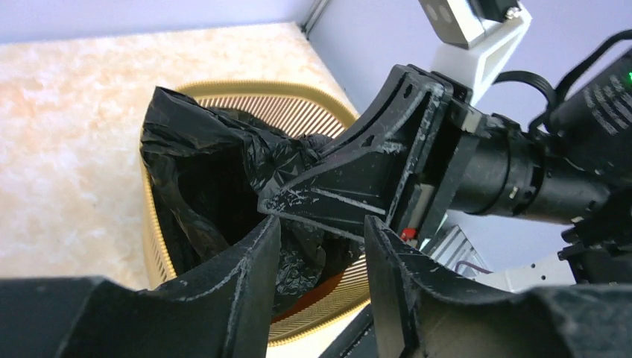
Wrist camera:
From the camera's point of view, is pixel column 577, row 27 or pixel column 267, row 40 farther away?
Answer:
It's pixel column 267, row 40.
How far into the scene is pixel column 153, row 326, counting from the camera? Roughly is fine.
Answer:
Somewhere near 2 inches.
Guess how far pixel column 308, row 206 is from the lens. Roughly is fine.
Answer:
It's about 8 inches away.
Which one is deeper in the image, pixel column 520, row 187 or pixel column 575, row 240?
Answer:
That would be pixel column 575, row 240.
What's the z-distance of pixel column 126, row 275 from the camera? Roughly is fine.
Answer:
I'd estimate 18 inches.
